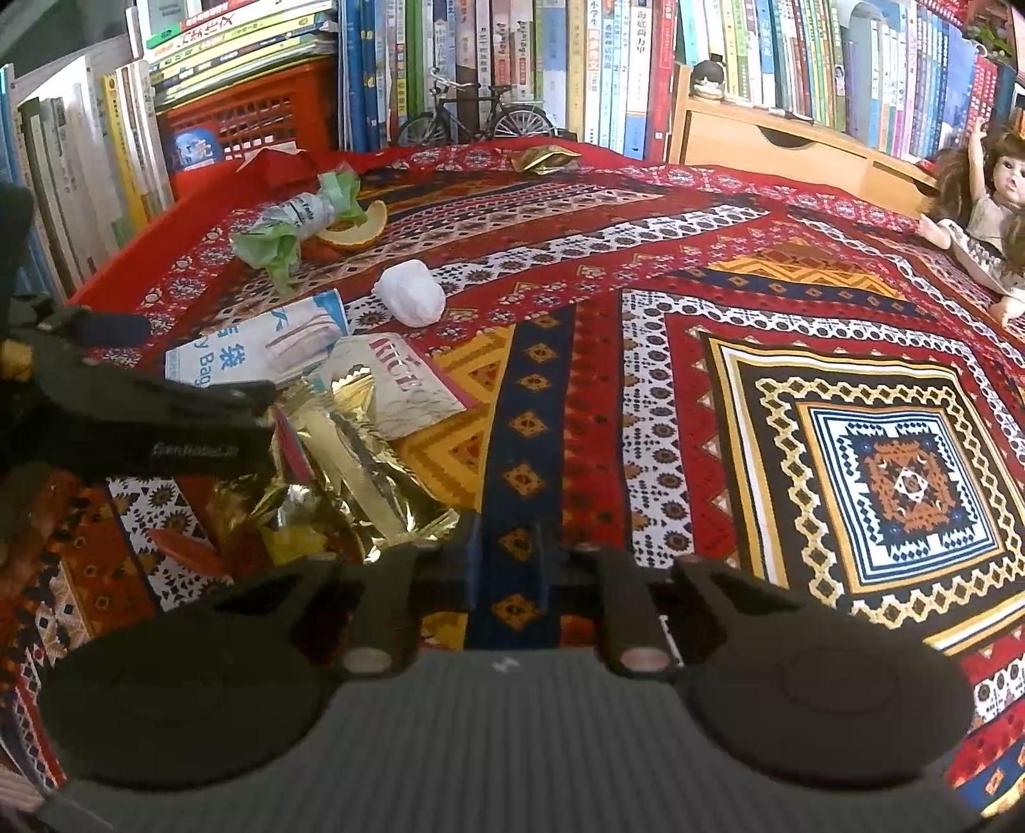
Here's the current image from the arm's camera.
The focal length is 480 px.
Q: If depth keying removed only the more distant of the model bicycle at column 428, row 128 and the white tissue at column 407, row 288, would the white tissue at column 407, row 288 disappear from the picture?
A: no
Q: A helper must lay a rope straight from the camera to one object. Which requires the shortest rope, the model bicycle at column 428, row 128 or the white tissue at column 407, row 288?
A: the white tissue
